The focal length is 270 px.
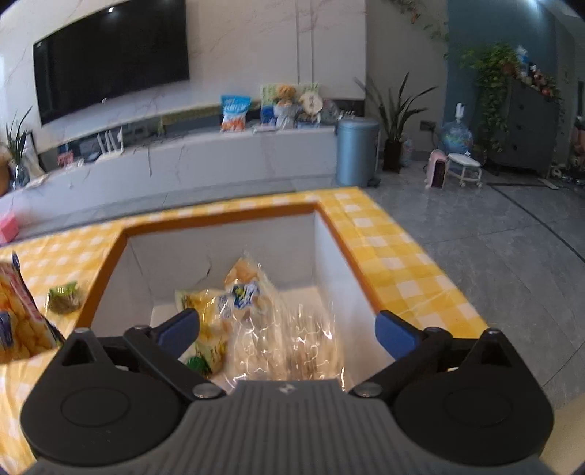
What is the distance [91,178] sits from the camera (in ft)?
4.50

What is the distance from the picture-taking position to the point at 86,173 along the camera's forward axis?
1.35 m

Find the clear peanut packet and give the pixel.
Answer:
[293,344]

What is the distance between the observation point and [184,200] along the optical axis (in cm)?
147.9

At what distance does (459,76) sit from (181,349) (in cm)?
246.0

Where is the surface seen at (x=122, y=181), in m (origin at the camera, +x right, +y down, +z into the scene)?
(-1.028, -0.403, 1.440)

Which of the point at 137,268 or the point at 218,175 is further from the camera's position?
the point at 218,175

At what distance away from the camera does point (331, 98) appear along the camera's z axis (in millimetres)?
1640

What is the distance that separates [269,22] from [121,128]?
1170mm

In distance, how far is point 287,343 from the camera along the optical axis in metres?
0.23

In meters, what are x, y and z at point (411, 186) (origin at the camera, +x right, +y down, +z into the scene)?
(0.759, -0.373, 1.557)

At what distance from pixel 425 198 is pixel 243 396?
160.8 cm

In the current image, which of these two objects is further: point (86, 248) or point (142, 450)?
point (86, 248)

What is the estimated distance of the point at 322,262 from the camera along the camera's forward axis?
29.0 cm

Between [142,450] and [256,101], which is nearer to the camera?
[142,450]

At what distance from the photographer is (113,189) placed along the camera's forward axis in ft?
4.75

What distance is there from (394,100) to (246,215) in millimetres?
1857

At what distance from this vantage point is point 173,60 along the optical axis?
1.24 metres
